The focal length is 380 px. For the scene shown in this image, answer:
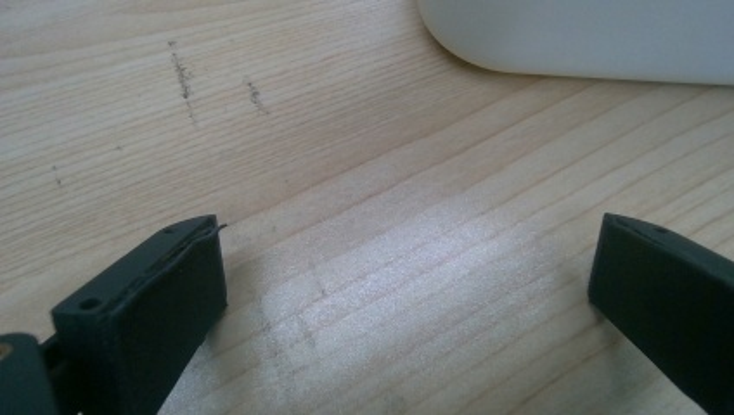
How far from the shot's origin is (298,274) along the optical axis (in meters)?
0.099

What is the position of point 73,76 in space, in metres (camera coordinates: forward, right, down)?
(0.130, -0.102, -0.045)

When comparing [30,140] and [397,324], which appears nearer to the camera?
[397,324]

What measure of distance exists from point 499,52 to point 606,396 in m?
0.104

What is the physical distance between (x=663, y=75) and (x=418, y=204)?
10.0 cm

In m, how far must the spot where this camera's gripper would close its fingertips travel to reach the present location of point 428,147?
0.028

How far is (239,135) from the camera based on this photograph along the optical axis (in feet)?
0.389

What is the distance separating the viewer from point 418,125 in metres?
0.120

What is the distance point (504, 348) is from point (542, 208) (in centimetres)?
4.1

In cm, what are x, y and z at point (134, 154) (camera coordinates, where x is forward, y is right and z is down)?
(11.6, -7.2, -1.6)

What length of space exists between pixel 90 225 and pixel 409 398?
98mm

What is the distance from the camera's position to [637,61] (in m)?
0.128

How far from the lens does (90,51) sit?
13.5 cm

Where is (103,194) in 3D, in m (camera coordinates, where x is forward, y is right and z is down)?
(0.109, -0.078, -0.004)

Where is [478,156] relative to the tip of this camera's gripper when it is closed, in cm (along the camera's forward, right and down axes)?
(0.1, 2.4, -2.3)

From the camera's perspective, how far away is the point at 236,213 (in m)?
0.107

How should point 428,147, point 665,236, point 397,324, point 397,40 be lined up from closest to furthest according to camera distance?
point 665,236, point 397,324, point 428,147, point 397,40

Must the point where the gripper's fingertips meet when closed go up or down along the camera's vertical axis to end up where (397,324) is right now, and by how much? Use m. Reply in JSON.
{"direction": "down", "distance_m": 0.022}

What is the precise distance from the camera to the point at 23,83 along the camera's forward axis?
0.421 ft

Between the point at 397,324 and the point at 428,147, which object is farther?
the point at 428,147

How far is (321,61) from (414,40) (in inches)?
1.38

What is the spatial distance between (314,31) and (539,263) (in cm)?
11.1

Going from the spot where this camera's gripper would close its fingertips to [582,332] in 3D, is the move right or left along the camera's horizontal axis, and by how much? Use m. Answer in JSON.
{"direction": "right", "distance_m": 0.044}

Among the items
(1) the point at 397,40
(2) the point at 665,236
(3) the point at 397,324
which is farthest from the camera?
(1) the point at 397,40

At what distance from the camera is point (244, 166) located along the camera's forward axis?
4.47 inches

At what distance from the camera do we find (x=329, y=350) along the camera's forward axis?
0.091m

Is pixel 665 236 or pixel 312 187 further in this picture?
pixel 312 187
